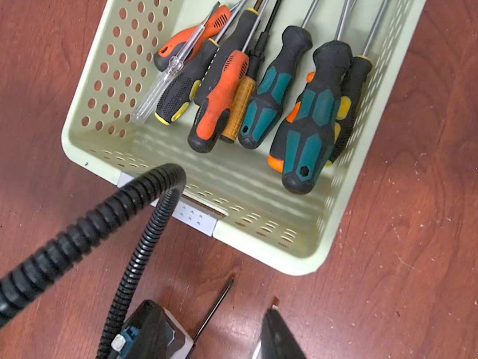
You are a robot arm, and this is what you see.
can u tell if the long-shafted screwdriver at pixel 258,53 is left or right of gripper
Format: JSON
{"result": "right"}

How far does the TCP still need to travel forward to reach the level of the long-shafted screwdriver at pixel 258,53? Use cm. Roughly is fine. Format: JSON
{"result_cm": 22}

